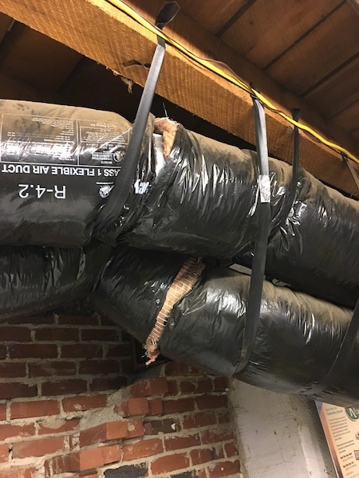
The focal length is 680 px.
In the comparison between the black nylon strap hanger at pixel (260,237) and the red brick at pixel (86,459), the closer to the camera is the black nylon strap hanger.
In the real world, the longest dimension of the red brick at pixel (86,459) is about 0.21 meters.
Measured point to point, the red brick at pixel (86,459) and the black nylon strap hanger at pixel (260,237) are 0.92 meters apart.
